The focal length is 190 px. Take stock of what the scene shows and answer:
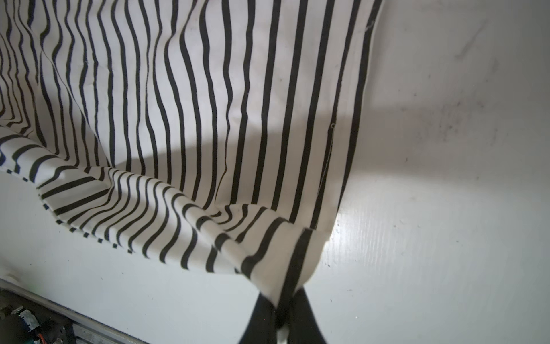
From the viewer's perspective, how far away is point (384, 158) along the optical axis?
0.465 feet

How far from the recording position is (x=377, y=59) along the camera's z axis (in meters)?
0.131

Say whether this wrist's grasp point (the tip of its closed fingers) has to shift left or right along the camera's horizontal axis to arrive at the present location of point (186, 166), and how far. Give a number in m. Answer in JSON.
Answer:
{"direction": "left", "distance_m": 0.093}

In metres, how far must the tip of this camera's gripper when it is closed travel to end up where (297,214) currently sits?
0.075

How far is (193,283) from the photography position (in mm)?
223

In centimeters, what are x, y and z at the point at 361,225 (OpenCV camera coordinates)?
(6.5, 4.4, 15.6)

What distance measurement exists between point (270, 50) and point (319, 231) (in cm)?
14.3

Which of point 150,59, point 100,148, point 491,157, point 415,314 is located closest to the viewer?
point 491,157

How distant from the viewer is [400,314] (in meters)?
0.160

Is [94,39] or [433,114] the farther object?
[94,39]

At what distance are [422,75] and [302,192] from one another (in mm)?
113

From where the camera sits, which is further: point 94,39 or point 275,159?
point 94,39

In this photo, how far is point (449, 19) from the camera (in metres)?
0.117

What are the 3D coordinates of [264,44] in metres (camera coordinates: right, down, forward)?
(-0.013, -0.089, 0.148)

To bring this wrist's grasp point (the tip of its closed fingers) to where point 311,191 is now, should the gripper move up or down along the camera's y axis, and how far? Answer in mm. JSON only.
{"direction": "up", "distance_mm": 32}

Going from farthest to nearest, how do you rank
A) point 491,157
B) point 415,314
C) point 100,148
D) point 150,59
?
point 100,148
point 150,59
point 415,314
point 491,157

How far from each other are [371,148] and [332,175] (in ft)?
0.112

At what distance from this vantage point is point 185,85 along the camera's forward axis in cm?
17.4

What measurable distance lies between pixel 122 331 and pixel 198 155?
0.999ft

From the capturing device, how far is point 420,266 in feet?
0.489

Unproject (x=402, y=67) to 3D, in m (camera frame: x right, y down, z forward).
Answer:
(0.081, -0.063, 0.128)

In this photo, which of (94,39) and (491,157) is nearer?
(491,157)

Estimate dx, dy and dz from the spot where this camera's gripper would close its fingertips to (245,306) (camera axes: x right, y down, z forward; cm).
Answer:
(-3.8, 9.0, 11.3)

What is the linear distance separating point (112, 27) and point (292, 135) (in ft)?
0.661

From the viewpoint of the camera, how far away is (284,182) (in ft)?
0.542

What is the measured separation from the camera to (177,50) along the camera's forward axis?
170mm

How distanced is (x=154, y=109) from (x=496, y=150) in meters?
0.274
